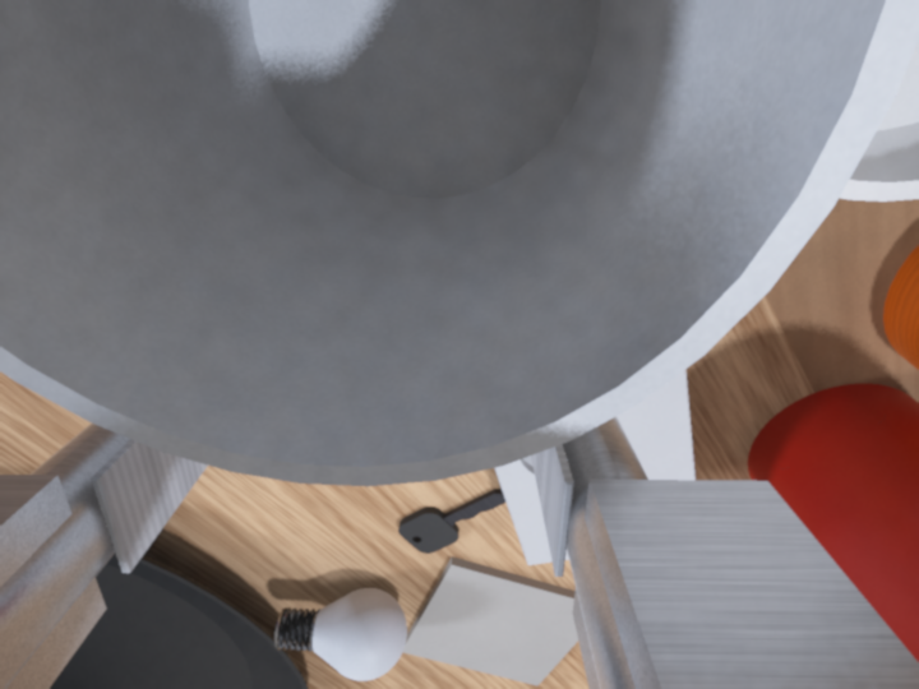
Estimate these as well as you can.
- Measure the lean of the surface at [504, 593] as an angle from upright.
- 90 deg
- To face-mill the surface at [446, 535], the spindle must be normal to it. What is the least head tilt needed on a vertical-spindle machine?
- 0 deg
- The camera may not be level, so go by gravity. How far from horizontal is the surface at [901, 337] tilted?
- 90 deg
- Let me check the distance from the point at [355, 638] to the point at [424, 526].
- 2 in
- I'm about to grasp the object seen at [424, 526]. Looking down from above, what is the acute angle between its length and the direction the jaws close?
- 37 deg
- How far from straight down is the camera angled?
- 31 deg
